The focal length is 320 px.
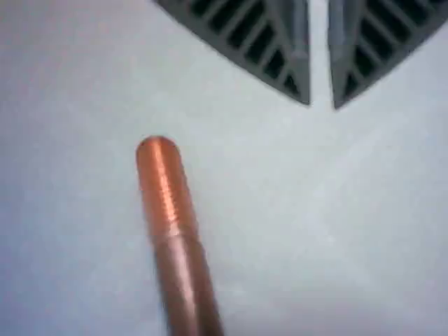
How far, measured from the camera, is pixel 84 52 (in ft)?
0.485

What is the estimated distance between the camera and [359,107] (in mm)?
140

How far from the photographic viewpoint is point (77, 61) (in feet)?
0.493
